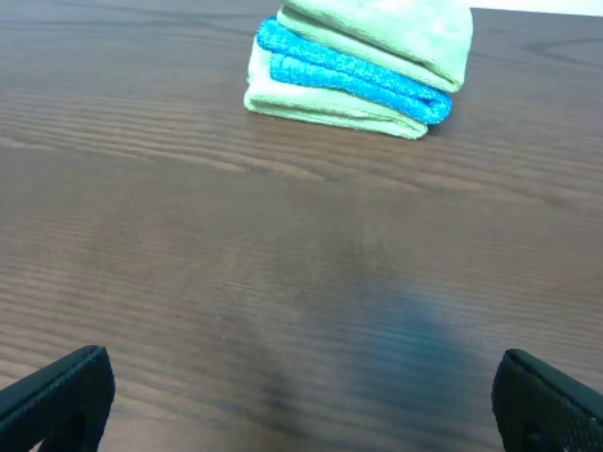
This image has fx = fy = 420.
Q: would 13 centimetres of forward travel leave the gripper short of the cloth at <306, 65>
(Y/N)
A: Y
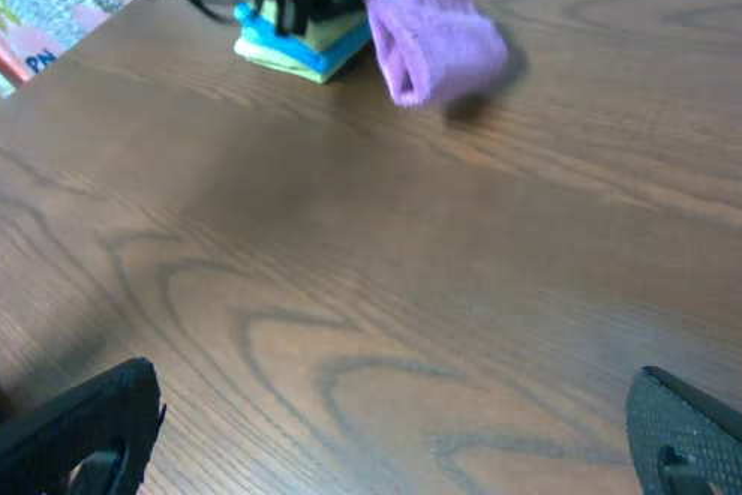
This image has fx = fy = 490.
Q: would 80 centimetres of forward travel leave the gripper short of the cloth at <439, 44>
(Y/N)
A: N
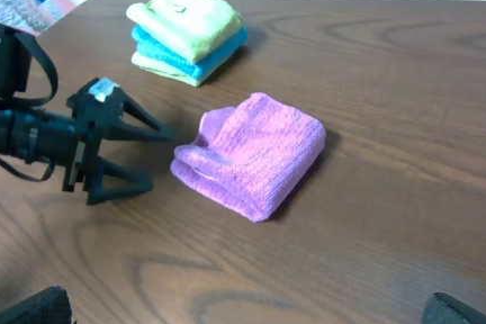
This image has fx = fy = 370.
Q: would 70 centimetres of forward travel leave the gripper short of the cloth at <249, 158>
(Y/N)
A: N
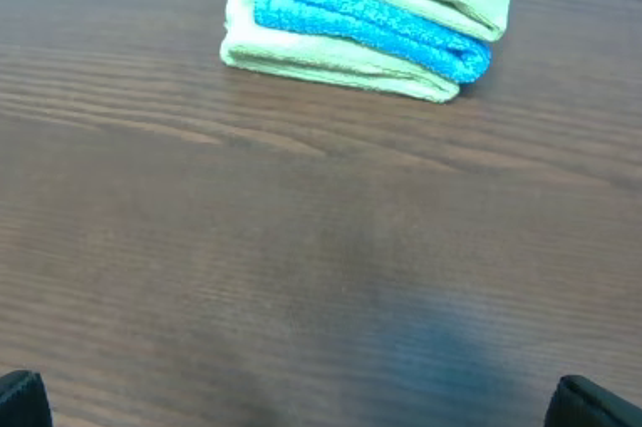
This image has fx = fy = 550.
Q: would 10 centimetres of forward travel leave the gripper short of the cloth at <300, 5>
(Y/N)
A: Y
